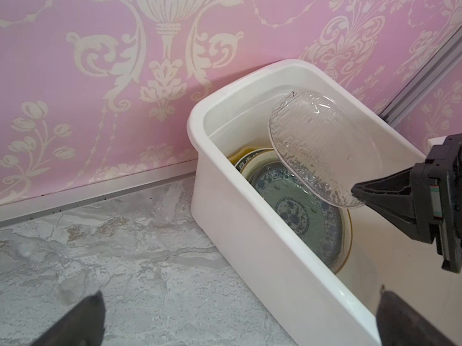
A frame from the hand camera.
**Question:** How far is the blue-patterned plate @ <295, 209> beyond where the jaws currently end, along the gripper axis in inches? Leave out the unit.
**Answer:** 10.3

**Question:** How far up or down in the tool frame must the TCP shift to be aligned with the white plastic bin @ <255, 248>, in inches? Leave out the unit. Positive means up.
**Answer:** -5.4

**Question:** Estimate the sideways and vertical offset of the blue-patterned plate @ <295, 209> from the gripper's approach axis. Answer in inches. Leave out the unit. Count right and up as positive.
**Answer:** [3.2, -6.6]

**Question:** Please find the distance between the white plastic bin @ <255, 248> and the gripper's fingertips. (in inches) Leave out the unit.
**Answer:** 8.3

